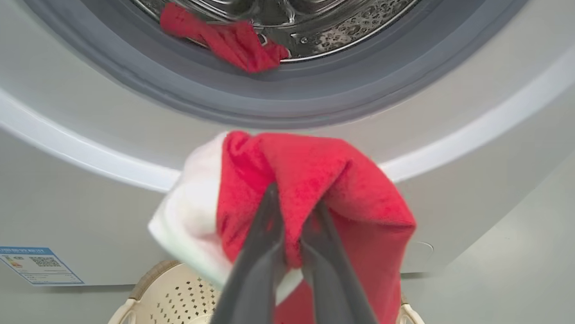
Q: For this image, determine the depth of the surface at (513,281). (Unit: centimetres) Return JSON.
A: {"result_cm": 49.2}
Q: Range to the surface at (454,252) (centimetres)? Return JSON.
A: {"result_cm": 41.0}
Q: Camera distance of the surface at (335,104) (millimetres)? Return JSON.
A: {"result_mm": 218}
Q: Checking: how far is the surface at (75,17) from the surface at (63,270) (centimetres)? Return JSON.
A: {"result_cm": 29.0}
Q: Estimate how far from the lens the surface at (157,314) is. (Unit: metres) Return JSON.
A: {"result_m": 0.320}
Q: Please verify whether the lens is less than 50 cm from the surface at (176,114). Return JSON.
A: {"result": true}
